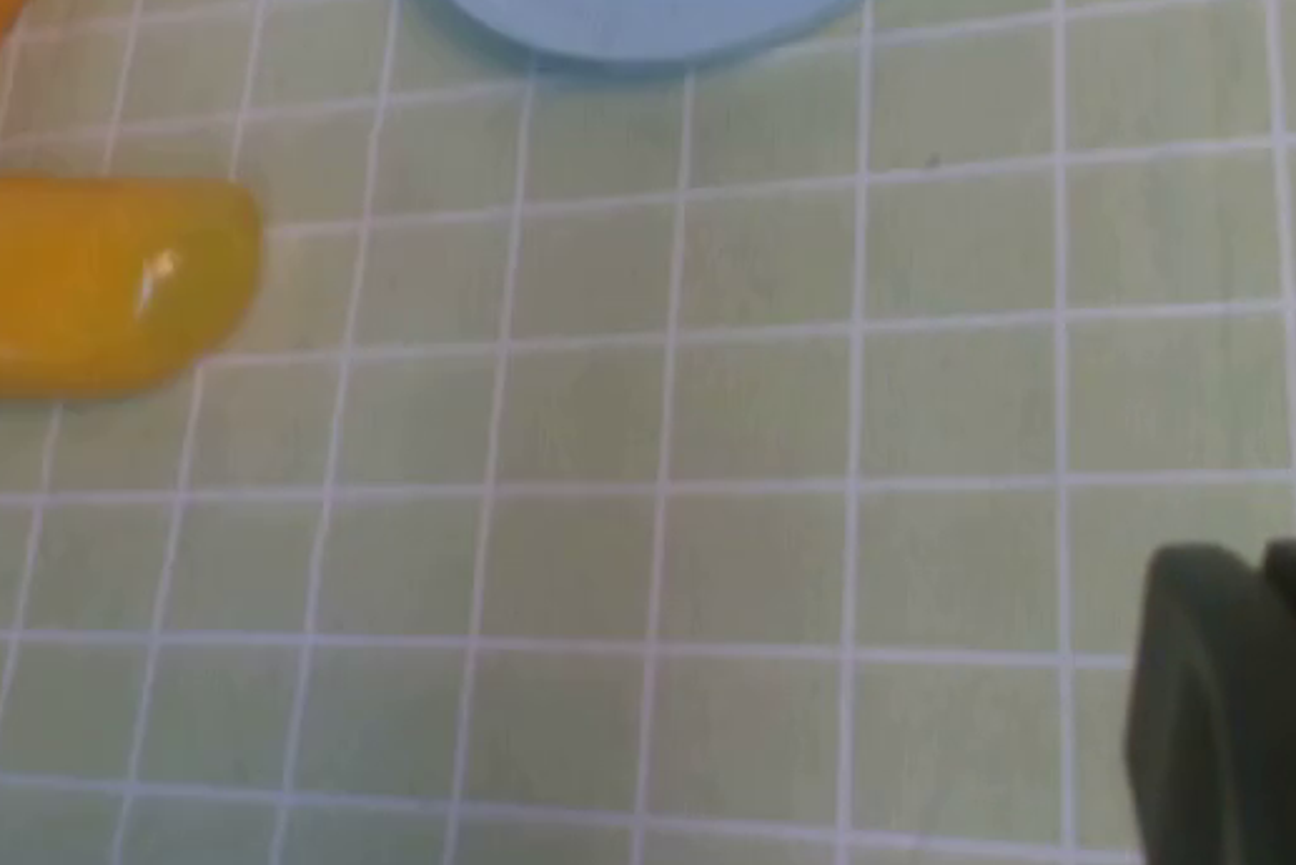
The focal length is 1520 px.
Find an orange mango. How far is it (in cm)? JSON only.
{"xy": [28, 287], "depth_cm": 40.2}
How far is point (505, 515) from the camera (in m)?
0.392
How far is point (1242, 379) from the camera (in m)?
0.336
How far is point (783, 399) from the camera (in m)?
0.374
